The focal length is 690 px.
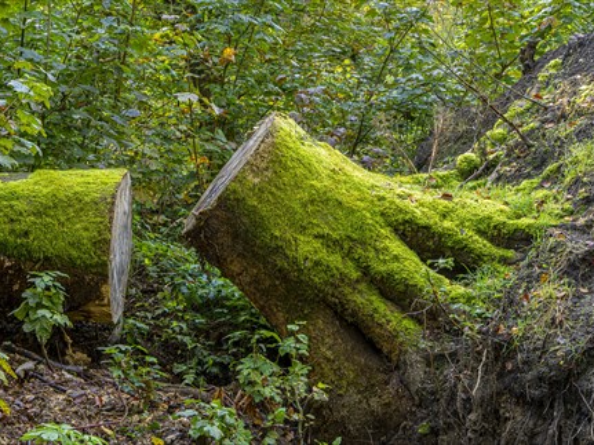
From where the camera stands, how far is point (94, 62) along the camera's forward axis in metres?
5.01

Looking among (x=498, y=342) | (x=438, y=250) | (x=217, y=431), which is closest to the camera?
(x=217, y=431)

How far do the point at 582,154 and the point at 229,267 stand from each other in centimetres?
246

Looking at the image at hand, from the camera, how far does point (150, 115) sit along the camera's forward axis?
5998 mm

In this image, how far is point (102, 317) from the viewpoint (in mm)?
4029

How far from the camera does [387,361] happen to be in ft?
12.7

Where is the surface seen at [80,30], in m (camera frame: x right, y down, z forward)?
(-1.73, -1.53, 5.48)

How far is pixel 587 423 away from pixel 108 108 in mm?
3772

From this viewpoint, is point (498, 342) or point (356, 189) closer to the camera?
point (498, 342)

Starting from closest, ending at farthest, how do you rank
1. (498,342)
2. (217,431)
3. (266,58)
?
(217,431), (498,342), (266,58)

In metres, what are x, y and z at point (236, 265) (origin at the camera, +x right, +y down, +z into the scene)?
(-0.35, 0.24, 3.92)

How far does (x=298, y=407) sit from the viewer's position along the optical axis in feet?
11.2

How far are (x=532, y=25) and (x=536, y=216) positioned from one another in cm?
365

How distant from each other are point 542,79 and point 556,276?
280 centimetres

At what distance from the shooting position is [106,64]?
197 inches

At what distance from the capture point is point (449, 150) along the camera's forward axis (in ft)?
20.6

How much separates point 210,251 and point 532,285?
70.0 inches

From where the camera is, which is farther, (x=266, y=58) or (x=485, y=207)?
(x=266, y=58)

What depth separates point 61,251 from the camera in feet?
12.6

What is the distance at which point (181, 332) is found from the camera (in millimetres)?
4676

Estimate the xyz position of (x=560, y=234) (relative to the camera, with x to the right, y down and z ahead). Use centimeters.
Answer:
(151, 7, 403)

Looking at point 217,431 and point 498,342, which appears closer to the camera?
point 217,431

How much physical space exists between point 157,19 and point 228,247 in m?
3.35
